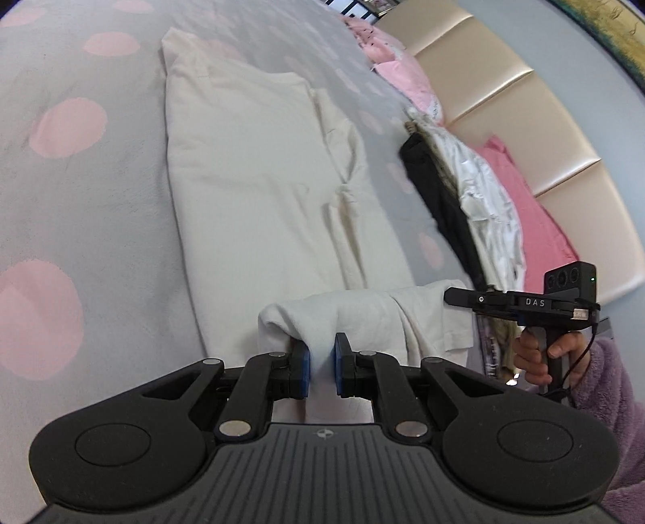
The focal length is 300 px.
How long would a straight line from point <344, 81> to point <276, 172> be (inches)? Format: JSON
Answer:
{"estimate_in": 17.8}
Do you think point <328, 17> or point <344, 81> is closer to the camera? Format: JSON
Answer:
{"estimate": "point <344, 81>"}
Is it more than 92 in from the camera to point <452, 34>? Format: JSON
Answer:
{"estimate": false}
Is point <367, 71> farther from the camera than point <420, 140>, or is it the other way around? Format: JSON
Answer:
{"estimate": "point <367, 71>"}
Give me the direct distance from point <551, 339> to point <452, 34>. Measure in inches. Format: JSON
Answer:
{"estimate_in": 59.3}
